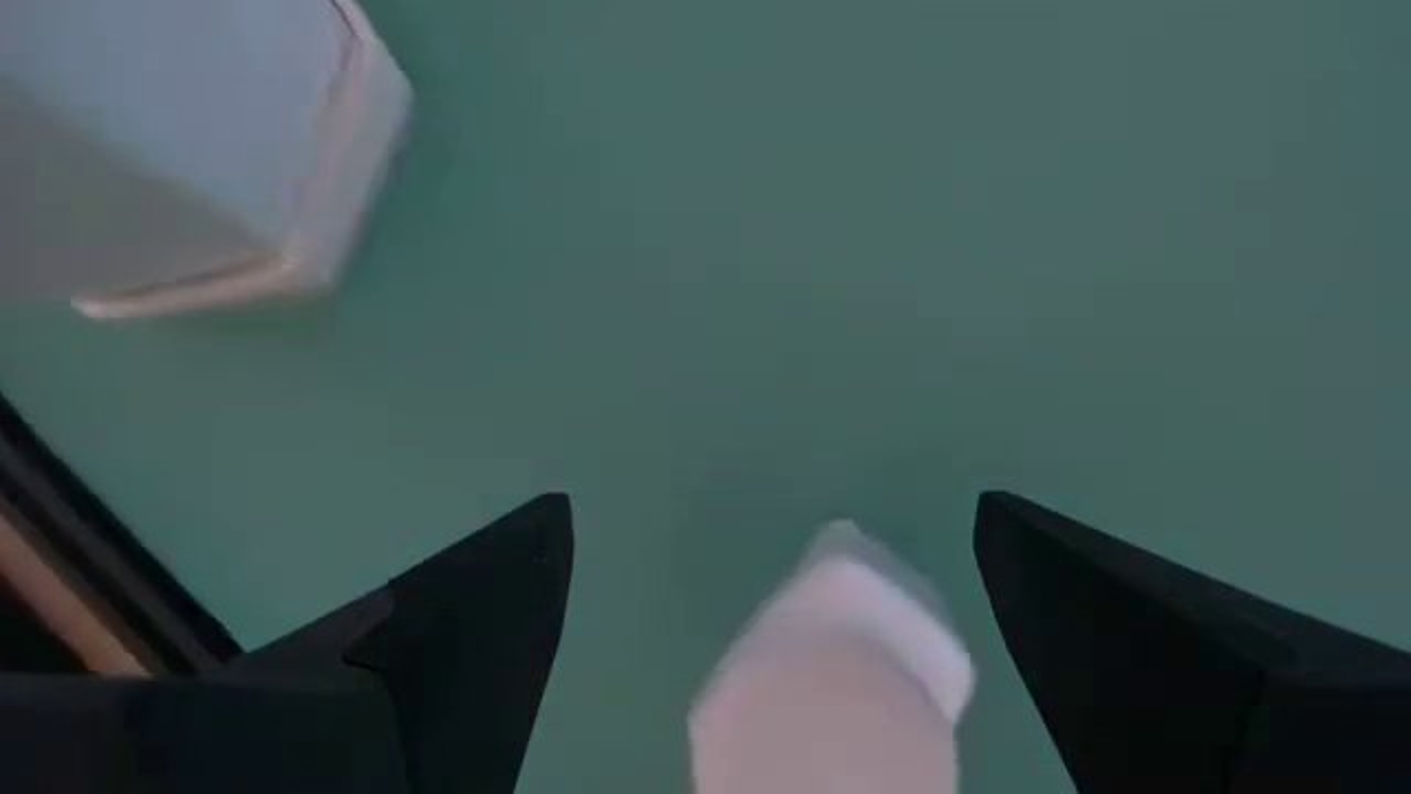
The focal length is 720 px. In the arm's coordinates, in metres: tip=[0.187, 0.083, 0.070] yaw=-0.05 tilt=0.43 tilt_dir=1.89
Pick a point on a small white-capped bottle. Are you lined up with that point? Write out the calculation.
Small white-capped bottle: at (836, 671)
Where the gripper would land: (801, 492)
Offset right in the picture ≈ 0.009 m
Offset up in the picture ≈ -0.024 m
Picture right, in the arm's axes = (cos(yaw), sin(yaw)) = (cos(-0.05), sin(-0.05)) = (0.999, -0.050)
Picture up, in the arm's axes = (-sin(yaw), cos(yaw)) = (0.050, 0.999)
Move = offset right × picture right + offset up × picture up = 0.009 × (0.999, -0.050) + (-0.024) × (0.050, 0.999) = (0.008, -0.024) m
Target = tip + move = (0.187, 0.083) + (0.008, -0.024) = (0.195, 0.059) m
Length of the move = √(0.008² + (-0.024)²) = 0.025 m
Lined up (within 0.02 m)? 0.025 ≥ 0.02, so no
